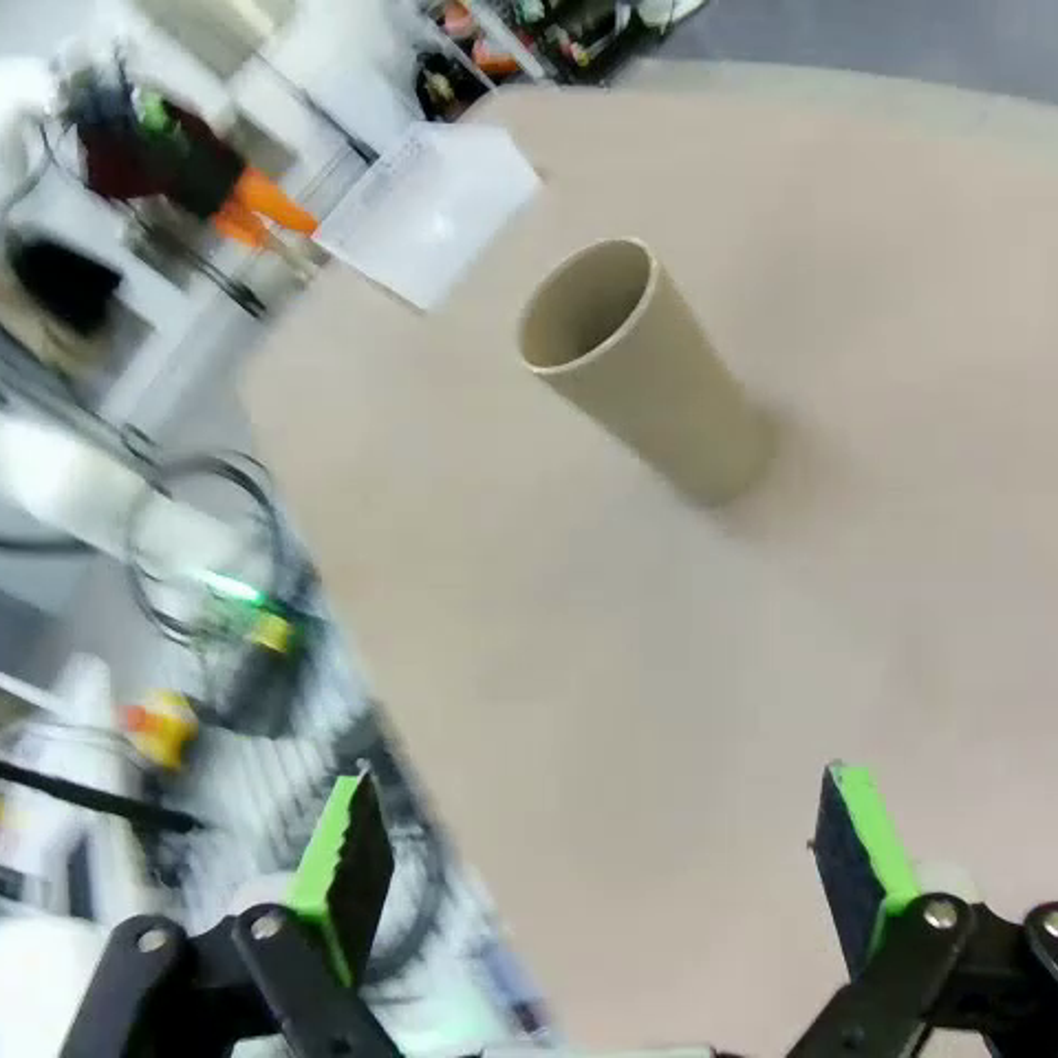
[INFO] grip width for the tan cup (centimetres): 7.1
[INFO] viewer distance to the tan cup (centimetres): 37.1
